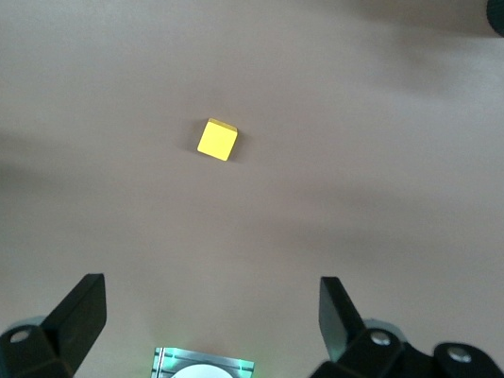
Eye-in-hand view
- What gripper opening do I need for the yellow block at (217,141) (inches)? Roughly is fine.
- A grasp on the yellow block at (217,141) requires a jaw opening of about 2 in.
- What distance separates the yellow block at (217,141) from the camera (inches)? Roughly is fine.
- From the lens, the yellow block at (217,141) is about 22 in away.
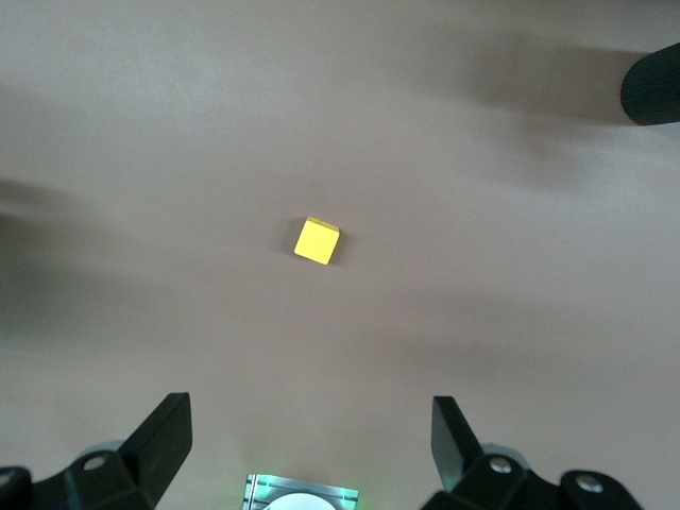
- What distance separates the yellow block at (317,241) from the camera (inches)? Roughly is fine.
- From the lens, the yellow block at (317,241) is about 22 in away.
